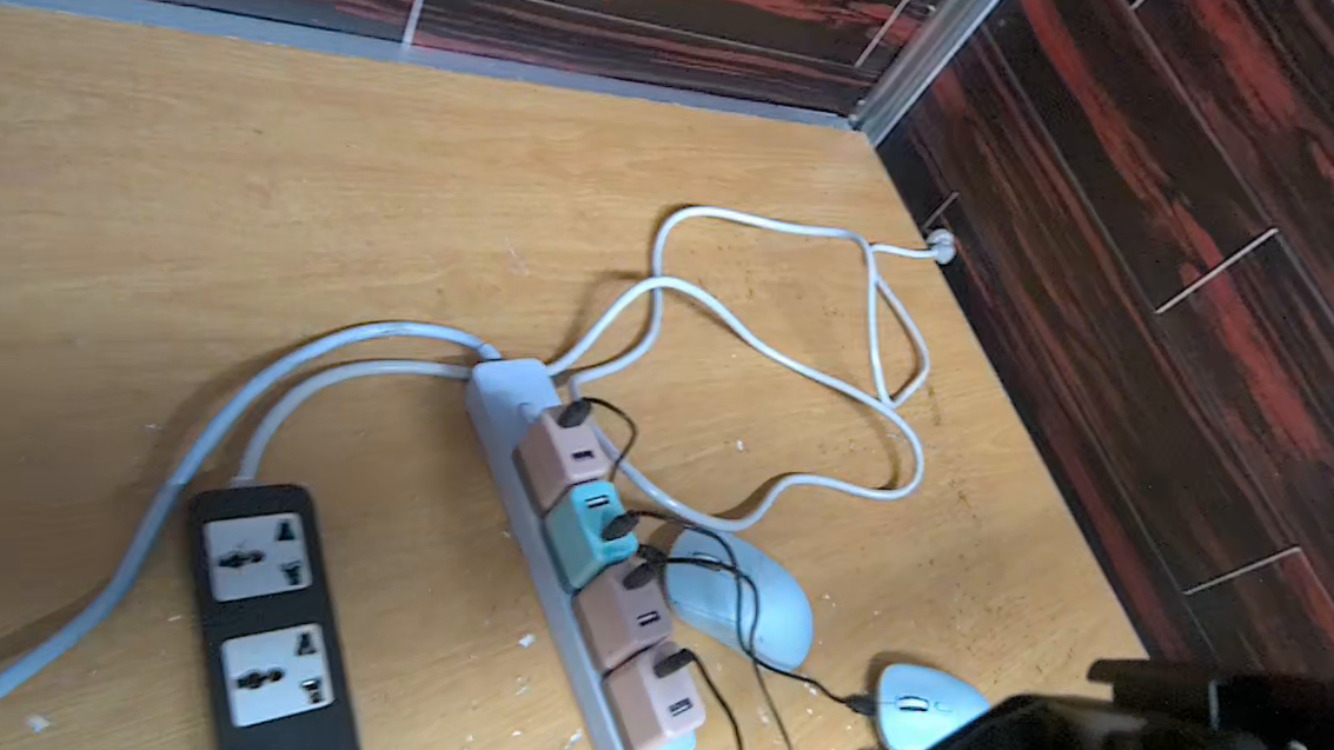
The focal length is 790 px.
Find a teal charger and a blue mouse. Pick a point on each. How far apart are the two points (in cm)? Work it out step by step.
Teal charger: pixel (575, 524), depth: about 38.8 cm
Blue mouse: pixel (928, 701), depth: about 52.1 cm
Difference across the image: about 23.2 cm
Depth difference = 52.1 - 38.8 = 13.3 cm
Distance = sqrt(difference across the image^2 + depth difference^2) = sqrt(23.2^2 + 13.3^2) = 26.7 cm
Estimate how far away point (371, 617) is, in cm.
38.2
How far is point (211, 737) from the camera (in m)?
0.33
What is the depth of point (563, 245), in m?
0.56
